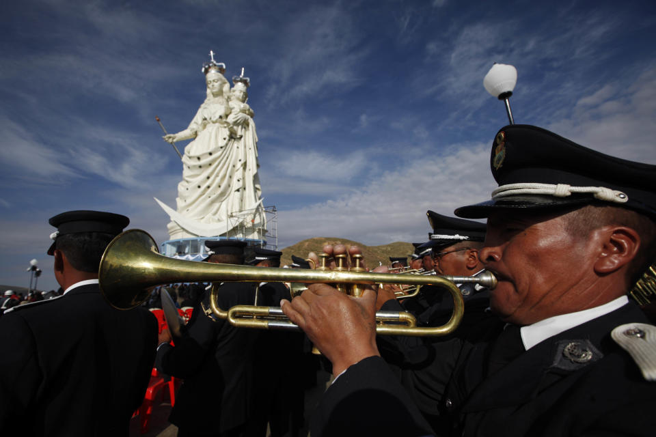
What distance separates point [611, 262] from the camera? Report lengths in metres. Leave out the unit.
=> 0.72
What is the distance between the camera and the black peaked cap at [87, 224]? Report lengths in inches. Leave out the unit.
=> 45
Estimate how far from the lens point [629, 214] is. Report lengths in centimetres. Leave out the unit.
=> 73
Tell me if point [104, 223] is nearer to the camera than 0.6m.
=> No
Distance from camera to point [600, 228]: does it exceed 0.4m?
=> Yes
